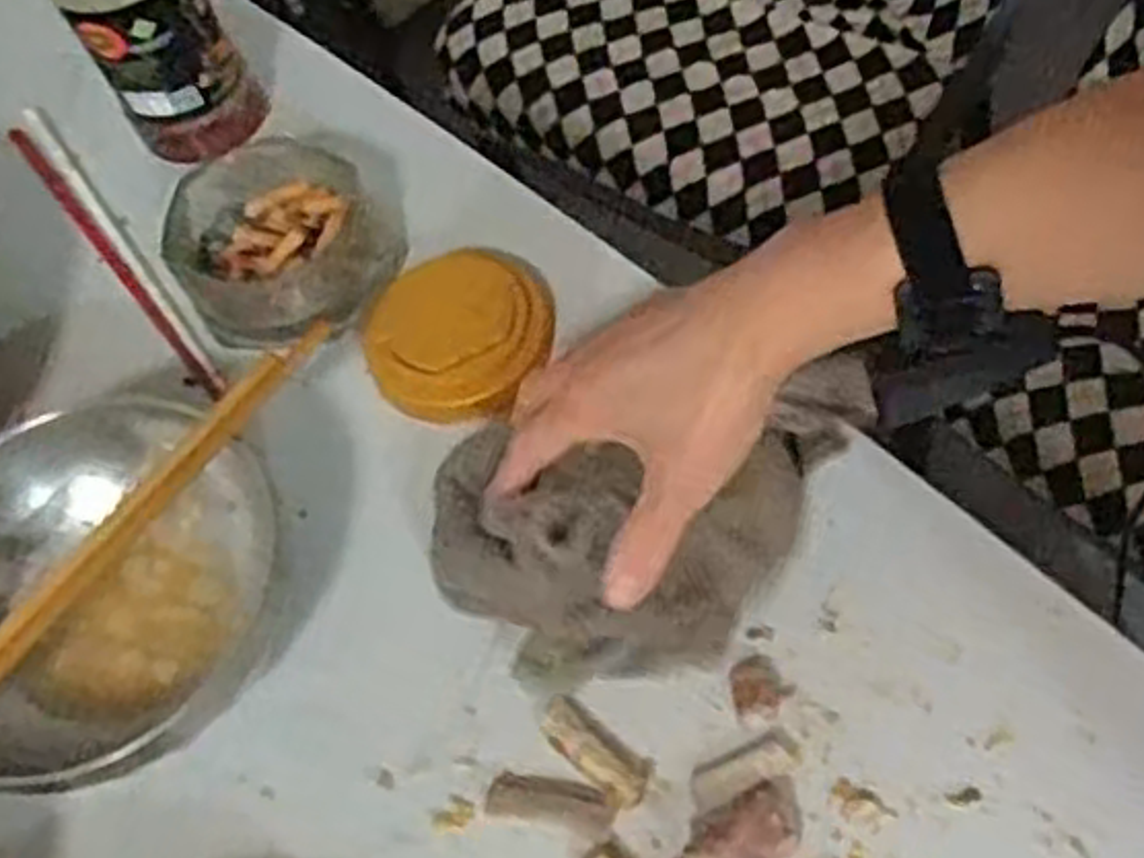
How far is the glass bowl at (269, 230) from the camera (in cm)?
61.3
